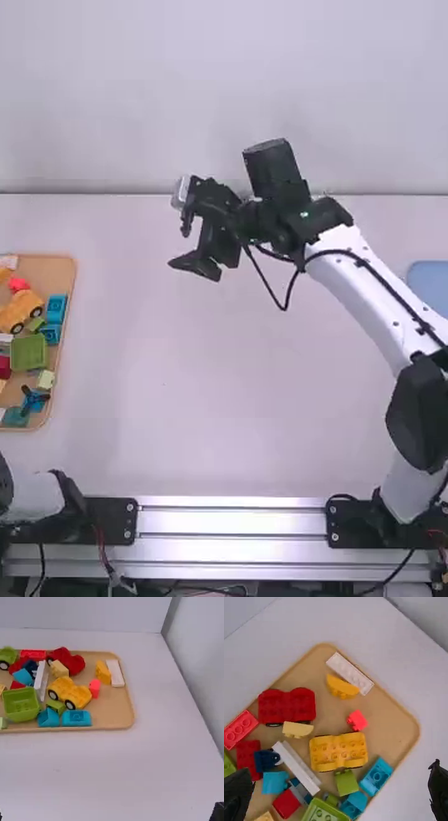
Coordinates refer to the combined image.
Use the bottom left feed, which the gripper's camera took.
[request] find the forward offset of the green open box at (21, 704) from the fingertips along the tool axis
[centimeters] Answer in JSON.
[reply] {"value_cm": 37.7}
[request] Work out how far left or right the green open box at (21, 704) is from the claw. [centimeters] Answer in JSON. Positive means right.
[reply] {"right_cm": -18.1}
